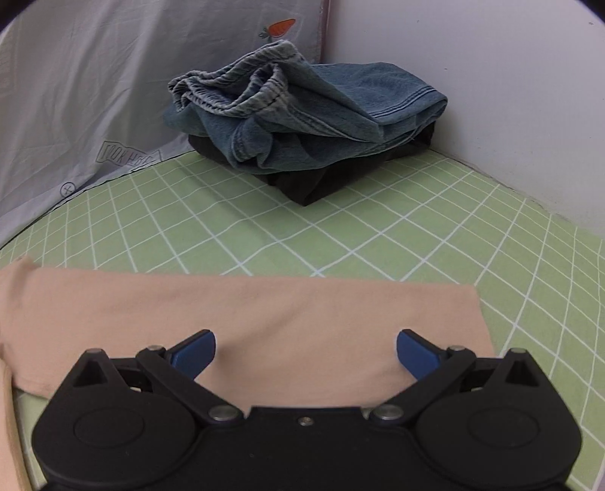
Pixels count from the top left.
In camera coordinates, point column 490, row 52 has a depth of twenty-four centimetres.
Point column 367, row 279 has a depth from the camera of twenty centimetres.
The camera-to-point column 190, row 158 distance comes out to thirty-eight centimetres.
